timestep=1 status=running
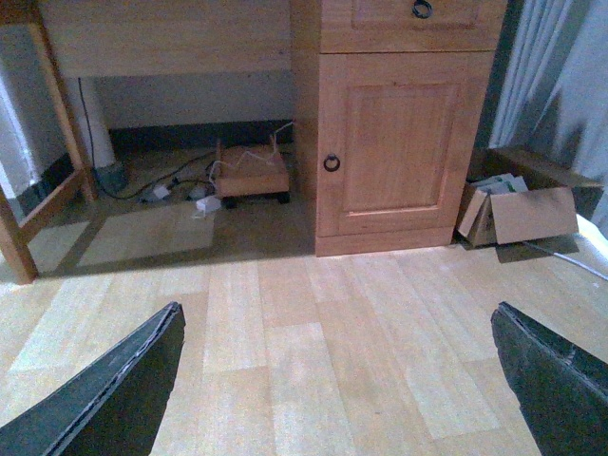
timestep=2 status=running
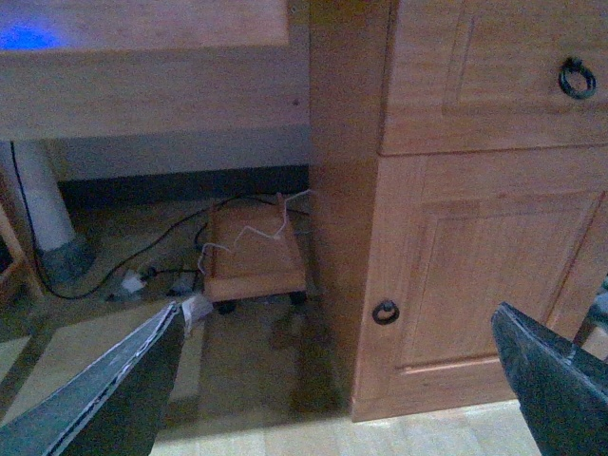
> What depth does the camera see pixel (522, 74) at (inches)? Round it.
Approximately 16 in
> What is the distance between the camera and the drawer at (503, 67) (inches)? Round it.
Approximately 16 in
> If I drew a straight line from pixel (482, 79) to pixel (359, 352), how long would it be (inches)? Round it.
Approximately 17 in
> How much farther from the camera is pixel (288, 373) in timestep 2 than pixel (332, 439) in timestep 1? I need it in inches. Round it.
11 in
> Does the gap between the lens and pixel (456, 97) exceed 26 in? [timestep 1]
Yes
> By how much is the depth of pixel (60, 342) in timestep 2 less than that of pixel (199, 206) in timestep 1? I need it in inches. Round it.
12 in
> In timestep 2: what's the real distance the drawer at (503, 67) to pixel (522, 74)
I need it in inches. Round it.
Approximately 1 in
